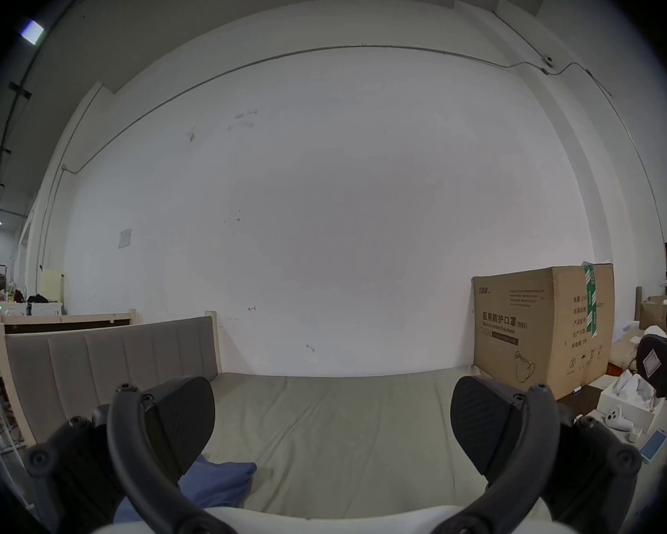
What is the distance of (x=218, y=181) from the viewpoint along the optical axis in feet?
4.34

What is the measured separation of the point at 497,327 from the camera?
32.49 inches

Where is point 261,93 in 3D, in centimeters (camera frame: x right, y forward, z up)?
(-58.9, 139.6, 144.2)

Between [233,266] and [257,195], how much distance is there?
18.01 inches

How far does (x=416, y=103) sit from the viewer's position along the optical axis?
123.6 cm

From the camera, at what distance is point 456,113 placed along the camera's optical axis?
119.6 centimetres

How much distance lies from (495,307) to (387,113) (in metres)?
1.37

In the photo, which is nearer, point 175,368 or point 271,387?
point 175,368

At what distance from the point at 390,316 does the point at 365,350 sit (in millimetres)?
224

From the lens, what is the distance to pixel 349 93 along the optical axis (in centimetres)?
129.9

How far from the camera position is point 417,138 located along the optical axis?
1.21 metres

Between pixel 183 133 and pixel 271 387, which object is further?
pixel 183 133

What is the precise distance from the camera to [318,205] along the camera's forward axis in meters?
1.22

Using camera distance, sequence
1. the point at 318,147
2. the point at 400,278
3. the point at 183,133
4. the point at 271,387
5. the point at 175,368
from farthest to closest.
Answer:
the point at 183,133 → the point at 318,147 → the point at 400,278 → the point at 271,387 → the point at 175,368

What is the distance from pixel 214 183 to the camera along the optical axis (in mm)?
1325

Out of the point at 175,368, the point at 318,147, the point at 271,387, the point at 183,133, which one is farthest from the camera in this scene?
the point at 183,133

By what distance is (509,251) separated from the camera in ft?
3.52

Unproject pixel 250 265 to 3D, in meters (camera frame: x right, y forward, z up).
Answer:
(-0.481, 1.226, 0.012)

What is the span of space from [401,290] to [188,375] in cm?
118.8

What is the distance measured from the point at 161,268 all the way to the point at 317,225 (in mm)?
1202

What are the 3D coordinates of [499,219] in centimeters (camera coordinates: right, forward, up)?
(102.7, 110.0, 30.7)

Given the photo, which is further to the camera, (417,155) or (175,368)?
(417,155)

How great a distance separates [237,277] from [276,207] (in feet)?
1.54
